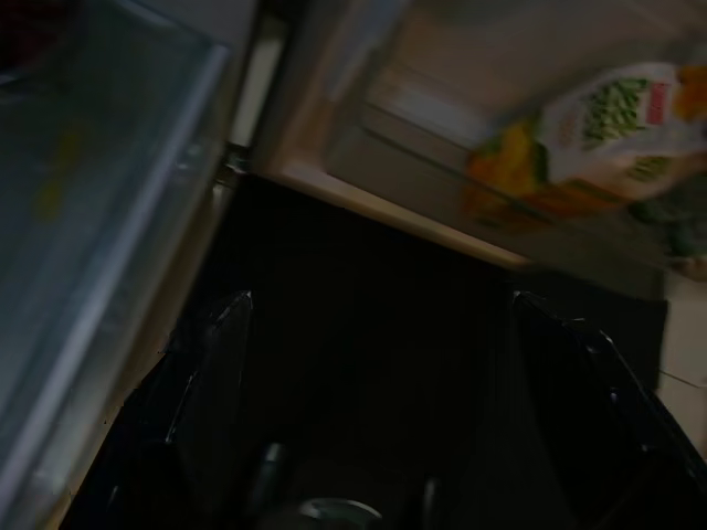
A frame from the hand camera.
What distance separates pixel (20, 276) from the camera, in millimeters? Roughly is fine.
239
Which of these two is further from the camera: pixel (175, 415), pixel (80, 237)?
pixel (80, 237)
what depth is pixel (97, 236) at
Give it in millimeters. Roughly is fine.
255
Estimate the distance from the camera to pixel (80, 276). Give it in millimeters. Roughly is fine.
251
